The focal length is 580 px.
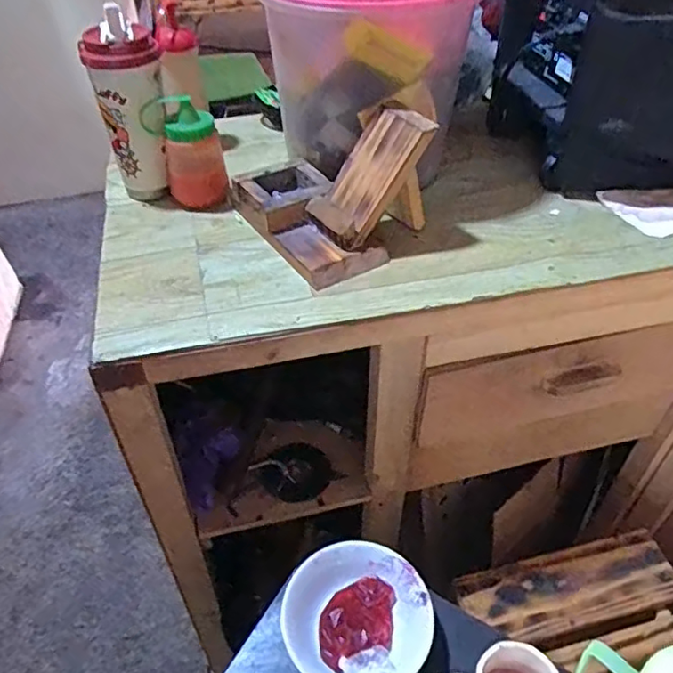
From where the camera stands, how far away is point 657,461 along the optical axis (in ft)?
3.059

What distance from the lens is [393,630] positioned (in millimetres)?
637

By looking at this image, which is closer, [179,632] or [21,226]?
[179,632]

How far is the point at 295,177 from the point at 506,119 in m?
0.335

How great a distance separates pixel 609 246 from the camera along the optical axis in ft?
2.194

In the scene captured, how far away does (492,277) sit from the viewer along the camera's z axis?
2.045 feet

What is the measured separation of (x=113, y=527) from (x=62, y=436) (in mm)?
372

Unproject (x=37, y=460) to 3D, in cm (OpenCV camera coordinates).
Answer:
(-88.2, 36.7, 170.5)

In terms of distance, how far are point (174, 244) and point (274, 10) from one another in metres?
0.279

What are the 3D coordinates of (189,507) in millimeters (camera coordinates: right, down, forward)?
(-190, 221, 746)

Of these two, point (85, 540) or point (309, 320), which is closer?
point (309, 320)

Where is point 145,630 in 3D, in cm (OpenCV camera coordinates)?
(-44.2, 68.0, 133.7)

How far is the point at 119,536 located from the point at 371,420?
1116 mm

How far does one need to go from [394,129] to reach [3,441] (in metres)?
1.660

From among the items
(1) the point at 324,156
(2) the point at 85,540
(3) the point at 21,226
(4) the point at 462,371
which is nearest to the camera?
(4) the point at 462,371

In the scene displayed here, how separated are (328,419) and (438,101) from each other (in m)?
0.466

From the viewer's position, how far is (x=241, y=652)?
63.8cm

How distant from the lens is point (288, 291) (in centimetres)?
61.7

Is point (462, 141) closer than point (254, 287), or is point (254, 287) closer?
point (254, 287)

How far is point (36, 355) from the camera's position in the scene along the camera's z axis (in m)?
2.028

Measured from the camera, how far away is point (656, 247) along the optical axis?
0.666m

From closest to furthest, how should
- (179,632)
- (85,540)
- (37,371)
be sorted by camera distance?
1. (179,632)
2. (85,540)
3. (37,371)

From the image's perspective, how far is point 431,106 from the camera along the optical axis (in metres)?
0.684
